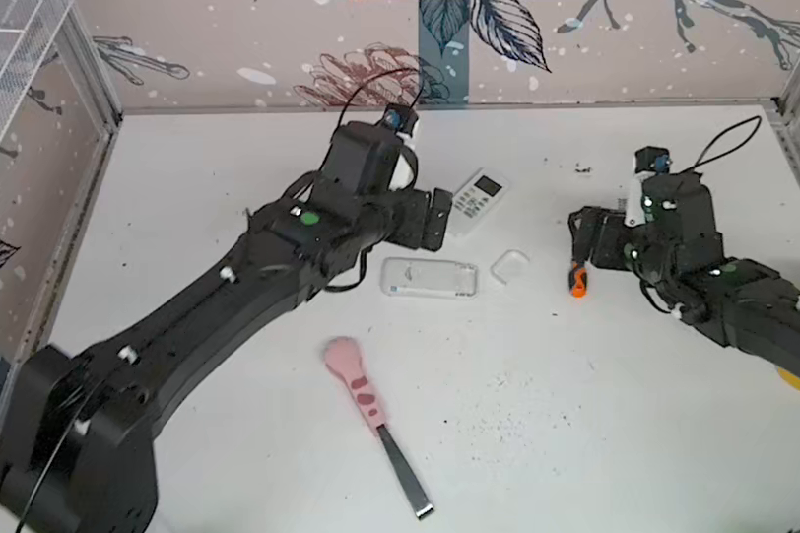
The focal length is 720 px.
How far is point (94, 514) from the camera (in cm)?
43.0
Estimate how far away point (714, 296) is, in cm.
64.2
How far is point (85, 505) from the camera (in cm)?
43.2
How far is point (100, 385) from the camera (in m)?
0.46
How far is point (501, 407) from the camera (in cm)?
89.9
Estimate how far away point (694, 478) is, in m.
0.85
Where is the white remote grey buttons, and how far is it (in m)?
(401, 277), 1.006 m
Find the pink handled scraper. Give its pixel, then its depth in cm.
(343, 354), 93.0 cm
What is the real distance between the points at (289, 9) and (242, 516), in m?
0.72
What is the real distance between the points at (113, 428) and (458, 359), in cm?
57.9
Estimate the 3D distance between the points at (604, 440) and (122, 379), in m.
0.63
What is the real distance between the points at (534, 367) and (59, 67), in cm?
86.3
